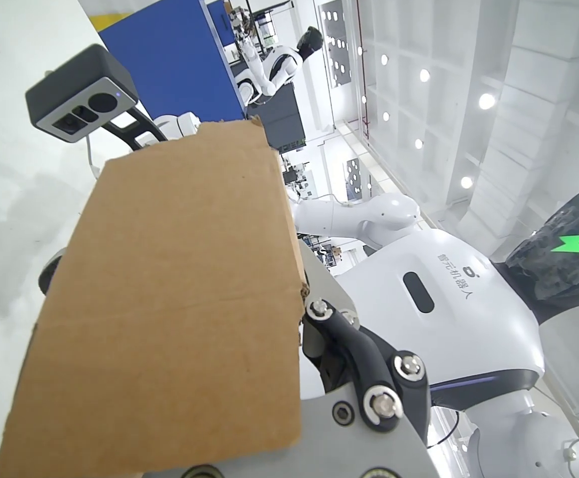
**Question:** Work out how far the point at column 150, row 423 is from the camera's viewpoint.
a. 5 centimeters
b. 3 centimeters
c. 2 centimeters
**Answer:** a

**Question:** Work out how far the point at column 87, row 303 is from the camera's viewpoint.
a. 63 centimeters
b. 29 centimeters
c. 6 centimeters
d. 14 centimeters
**Answer:** c

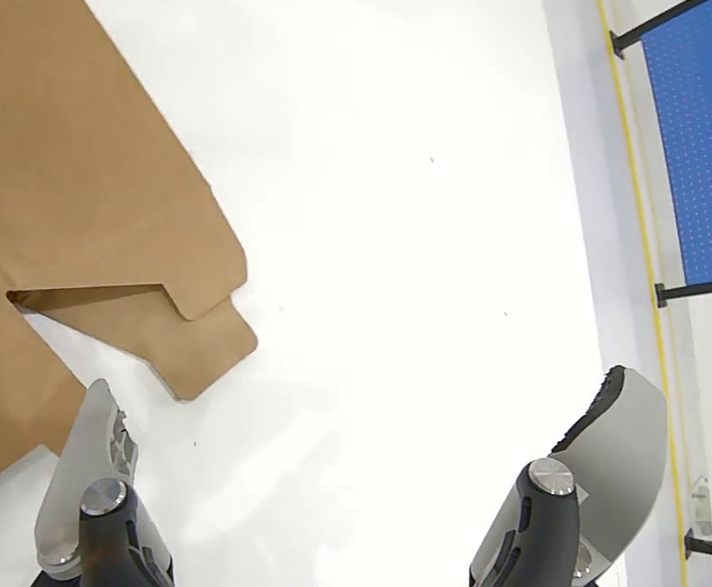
**Question:** Work out how far the point at column 124, row 308 is from the camera's viewpoint.
a. 17 centimeters
b. 27 centimeters
c. 10 centimeters
d. 6 centimeters
**Answer:** a

**Question:** Work out how far the point at column 632, row 208 is from the camera's viewpoint.
a. 228 centimeters
b. 663 centimeters
c. 325 centimeters
d. 465 centimeters
**Answer:** a

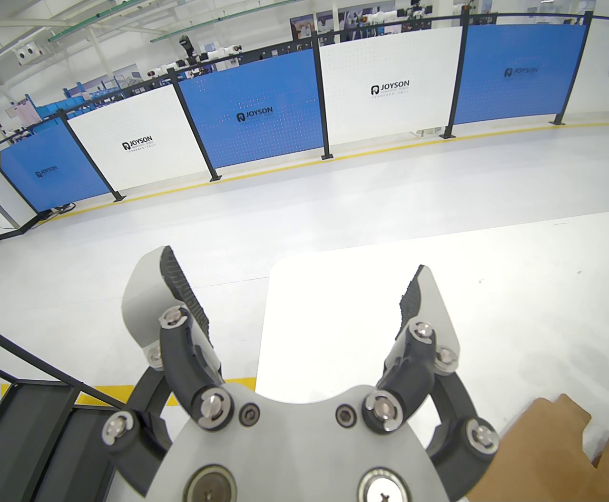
**Question:** Work out how far the point at column 266, row 166 is from the camera's viewpoint.
a. 144 centimeters
b. 78 centimeters
c. 42 centimeters
d. 266 centimeters
**Answer:** d

**Question:** Work out how far the point at column 122, row 107 is from the camera's viewpoint.
a. 221 centimeters
b. 458 centimeters
c. 106 centimeters
**Answer:** a

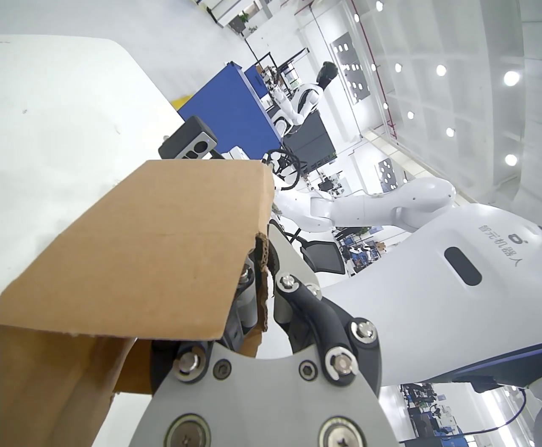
**Question:** Work out how far the blue cabinet at column 229, row 99 is from the camera's viewpoint.
a. 90 centimeters
b. 134 centimeters
**Answer:** b

**Question:** Work out how far the carton at column 160, row 246 is from the camera's viewpoint.
a. 8 centimeters
b. 5 centimeters
c. 3 centimeters
**Answer:** a

